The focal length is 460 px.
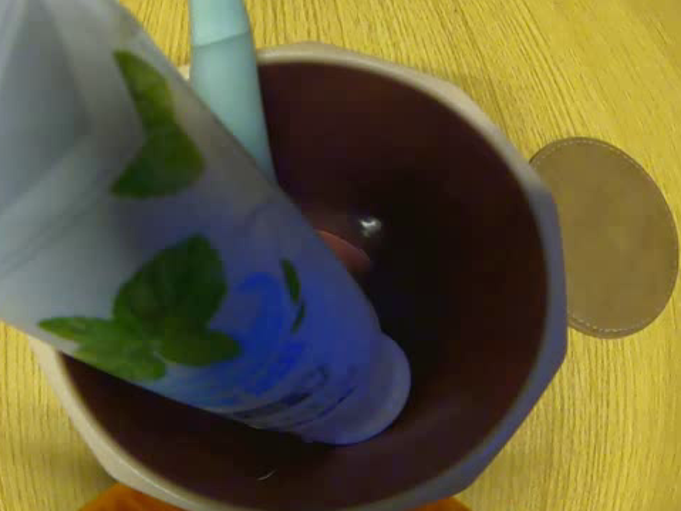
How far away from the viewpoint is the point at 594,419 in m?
0.25

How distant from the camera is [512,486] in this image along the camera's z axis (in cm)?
22.9

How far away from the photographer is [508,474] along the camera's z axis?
9.10 inches

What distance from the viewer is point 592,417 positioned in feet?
0.82

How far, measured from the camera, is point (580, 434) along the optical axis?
245 mm
